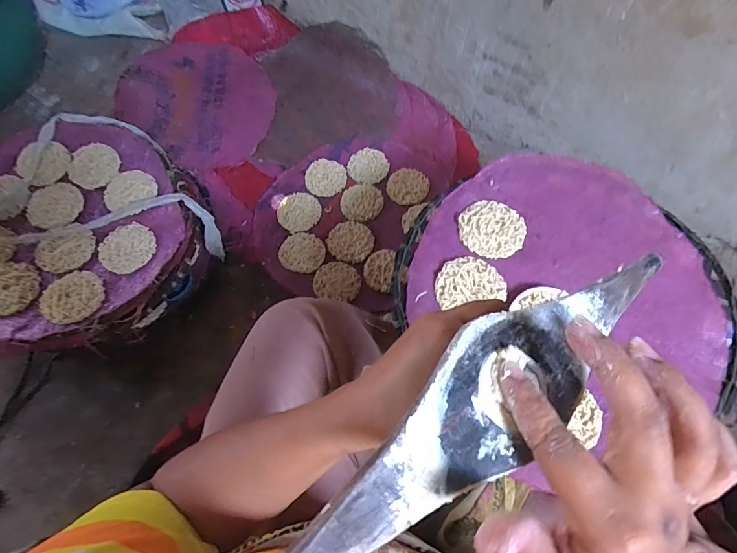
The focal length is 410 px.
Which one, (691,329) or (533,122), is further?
(533,122)

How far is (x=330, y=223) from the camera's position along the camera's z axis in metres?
0.72

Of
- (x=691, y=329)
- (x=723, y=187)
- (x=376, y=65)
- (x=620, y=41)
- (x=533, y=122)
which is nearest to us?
(x=691, y=329)

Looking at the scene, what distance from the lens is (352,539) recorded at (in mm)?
167

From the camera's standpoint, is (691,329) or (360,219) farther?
(360,219)

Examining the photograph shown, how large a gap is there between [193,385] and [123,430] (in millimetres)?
117

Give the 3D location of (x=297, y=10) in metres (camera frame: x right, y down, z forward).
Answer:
(-0.141, -0.529, 0.807)

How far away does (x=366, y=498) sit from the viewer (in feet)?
0.57

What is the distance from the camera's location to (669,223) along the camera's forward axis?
475 millimetres

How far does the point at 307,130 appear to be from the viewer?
784mm

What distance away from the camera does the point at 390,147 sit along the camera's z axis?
78.2cm

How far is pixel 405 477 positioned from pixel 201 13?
1.04m

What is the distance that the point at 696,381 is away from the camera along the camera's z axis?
1.340ft

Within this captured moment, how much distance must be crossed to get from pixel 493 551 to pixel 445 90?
29.71 inches

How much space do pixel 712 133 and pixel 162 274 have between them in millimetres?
784

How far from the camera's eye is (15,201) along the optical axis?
634mm

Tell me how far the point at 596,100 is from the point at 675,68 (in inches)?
3.97

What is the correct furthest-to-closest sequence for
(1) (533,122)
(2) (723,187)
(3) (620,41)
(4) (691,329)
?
(1) (533,122)
(2) (723,187)
(3) (620,41)
(4) (691,329)

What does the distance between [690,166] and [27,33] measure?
1063 millimetres

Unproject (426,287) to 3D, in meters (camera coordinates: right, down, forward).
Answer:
(0.065, 0.012, 0.454)

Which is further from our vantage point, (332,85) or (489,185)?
(332,85)

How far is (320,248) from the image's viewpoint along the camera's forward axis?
0.70 m

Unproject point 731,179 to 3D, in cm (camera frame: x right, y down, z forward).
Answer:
(51.4, -13.8, 57.4)
